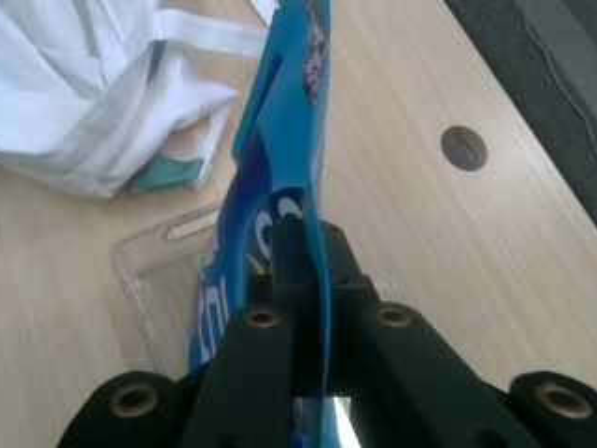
Comparing the spot at (x=68, y=294) and the spot at (x=510, y=66), the more distant object is the spot at (x=510, y=66).
The distance between the lens and the spot at (x=17, y=168) is 26 centimetres.
Along the camera's viewing axis, the spot at (x=101, y=303) is 29 centimetres out.
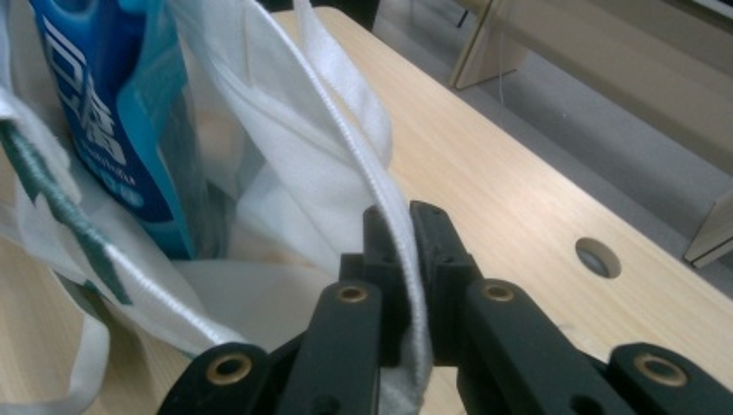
Comparing the spot at (x=666, y=220) and the spot at (x=706, y=123), the more distant object is the spot at (x=666, y=220).
The distance between the lens and the spot at (x=704, y=230) is 145 centimetres.
Along the camera's viewing axis, the spot at (x=697, y=33) is 111 centimetres out.
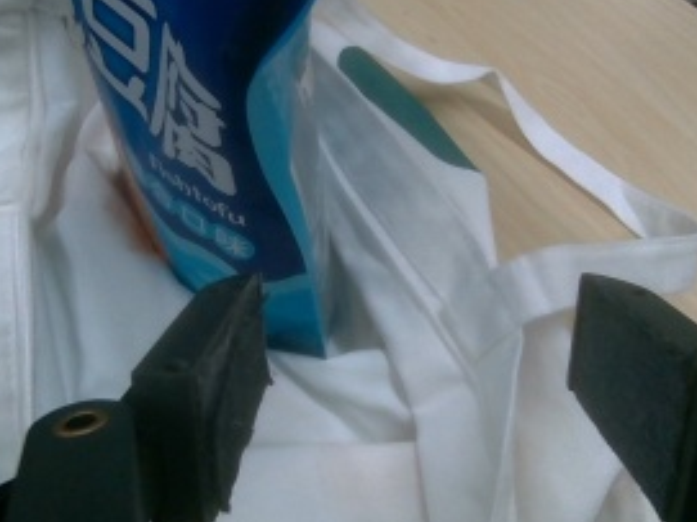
Comparing the spot at (x=345, y=356) and the spot at (x=253, y=219), the more distant object is the spot at (x=345, y=356).
The distance between the lens and the spot at (x=613, y=510) is 20 centimetres.
Along the camera's viewing axis, the spot at (x=677, y=415) is 7 centimetres out.
